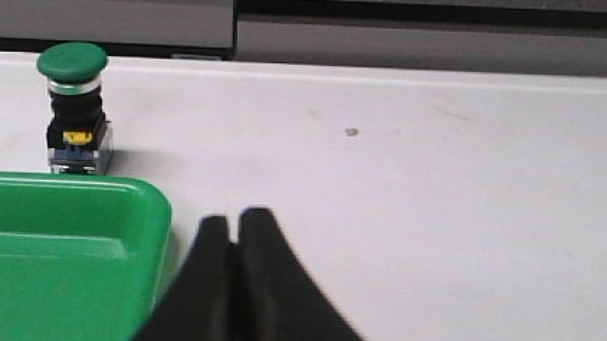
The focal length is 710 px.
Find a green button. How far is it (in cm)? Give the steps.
Location: (76, 61)
Edges: (38, 66), (106, 58)
Apparent size = sqrt((106 - 38)**2 + (66 - 58)**2) = 68 px
Real size ~ 3.7 cm
Distance = focal length * real size / apparent size = 710 * 3.7 / 68 = 38.6 cm
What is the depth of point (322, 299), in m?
0.086
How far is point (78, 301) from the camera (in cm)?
33.6
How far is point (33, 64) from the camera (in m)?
0.548
